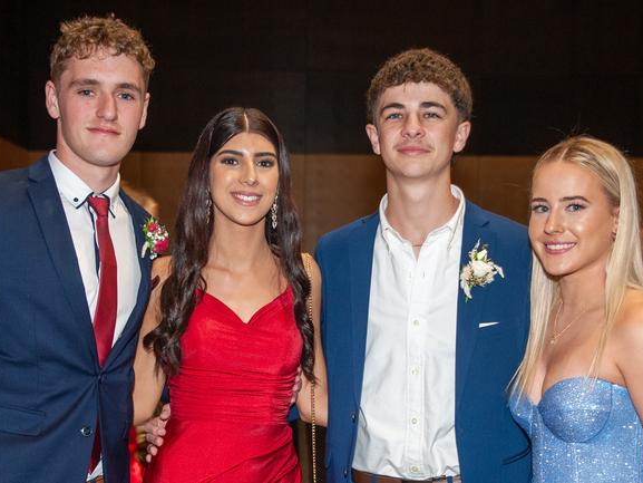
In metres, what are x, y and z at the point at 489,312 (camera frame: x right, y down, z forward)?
(0.64, 0.27, 3.02)

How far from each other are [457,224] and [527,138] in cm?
654

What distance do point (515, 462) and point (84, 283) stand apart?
5.60 feet

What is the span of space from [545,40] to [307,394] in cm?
715

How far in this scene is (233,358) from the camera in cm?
319

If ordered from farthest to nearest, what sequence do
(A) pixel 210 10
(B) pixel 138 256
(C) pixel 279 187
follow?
(A) pixel 210 10 → (C) pixel 279 187 → (B) pixel 138 256

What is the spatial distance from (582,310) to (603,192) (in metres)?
0.43

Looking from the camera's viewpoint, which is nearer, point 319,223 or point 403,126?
point 403,126

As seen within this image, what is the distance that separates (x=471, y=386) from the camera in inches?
116

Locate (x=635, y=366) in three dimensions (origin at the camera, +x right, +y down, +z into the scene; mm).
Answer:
(982, 390, 2472)

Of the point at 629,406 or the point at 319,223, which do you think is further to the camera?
the point at 319,223

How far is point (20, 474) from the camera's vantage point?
7.98 feet

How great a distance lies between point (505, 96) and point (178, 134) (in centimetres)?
389

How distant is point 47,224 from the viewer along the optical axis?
2516mm

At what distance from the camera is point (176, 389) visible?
3203 millimetres

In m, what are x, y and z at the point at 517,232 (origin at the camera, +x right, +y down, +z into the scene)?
(0.80, -0.04, 3.21)

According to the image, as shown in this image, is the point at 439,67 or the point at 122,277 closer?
the point at 122,277

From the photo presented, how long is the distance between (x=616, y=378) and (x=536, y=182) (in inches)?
29.3

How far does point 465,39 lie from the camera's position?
9.30m

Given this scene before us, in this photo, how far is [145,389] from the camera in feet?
10.6

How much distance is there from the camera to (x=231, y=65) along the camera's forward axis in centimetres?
927

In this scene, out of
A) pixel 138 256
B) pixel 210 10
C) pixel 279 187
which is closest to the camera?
pixel 138 256

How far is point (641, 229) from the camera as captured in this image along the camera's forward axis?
2727mm
